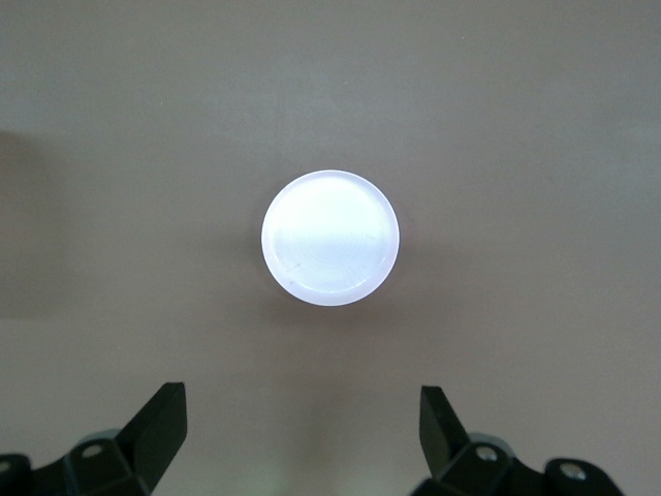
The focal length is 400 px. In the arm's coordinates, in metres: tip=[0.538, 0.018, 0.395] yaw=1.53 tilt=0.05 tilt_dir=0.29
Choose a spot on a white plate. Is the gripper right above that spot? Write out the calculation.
White plate: at (328, 229)
Spot straight below the gripper: (317, 246)
Offset right in the picture ≈ 0.016 m
Offset up in the picture ≈ 0.023 m
Picture right, in the arm's axes = (cos(yaw), sin(yaw)) = (cos(1.53), sin(1.53)) = (0.041, 0.999)
Picture up, in the arm's axes = (-sin(yaw), cos(yaw)) = (-0.999, 0.041)
Move = offset right × picture right + offset up × picture up = 0.016 × (0.041, 0.999) + 0.023 × (-0.999, 0.041) = (-0.022, 0.017) m
Goal = tip + move = (0.538, 0.018) + (-0.022, 0.017) = (0.516, 0.035) m
Distance to move = √((-0.022)² + 0.017²) = 0.028 m
Lined up (within 0.02 m)? 0.028 ≥ 0.02, so no
